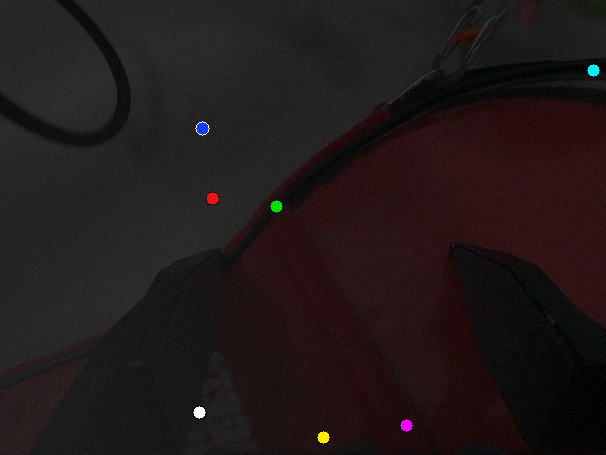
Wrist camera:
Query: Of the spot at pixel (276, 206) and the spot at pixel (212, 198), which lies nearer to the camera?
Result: The spot at pixel (276, 206).
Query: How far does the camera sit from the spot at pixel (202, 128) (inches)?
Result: 5.7 inches.
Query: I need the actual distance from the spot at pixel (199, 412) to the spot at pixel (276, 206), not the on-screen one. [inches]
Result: 2.2 inches.
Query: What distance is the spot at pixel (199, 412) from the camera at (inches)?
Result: 3.3 inches.
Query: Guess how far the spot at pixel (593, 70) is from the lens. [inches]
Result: 5.0 inches.
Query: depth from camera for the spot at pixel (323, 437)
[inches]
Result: 3.2 inches.
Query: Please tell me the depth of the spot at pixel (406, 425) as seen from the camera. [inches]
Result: 3.2 inches.
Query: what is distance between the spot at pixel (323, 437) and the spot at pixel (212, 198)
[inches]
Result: 3.2 inches.
